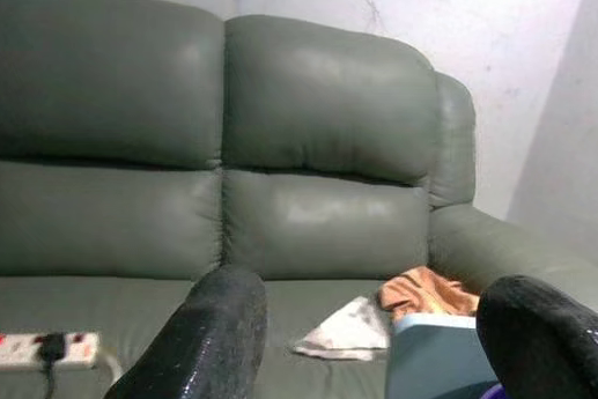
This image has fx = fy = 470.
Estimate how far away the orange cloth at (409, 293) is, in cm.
103.2
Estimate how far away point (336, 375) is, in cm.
75.2
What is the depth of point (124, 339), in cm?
75.3
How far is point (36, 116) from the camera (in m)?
0.87
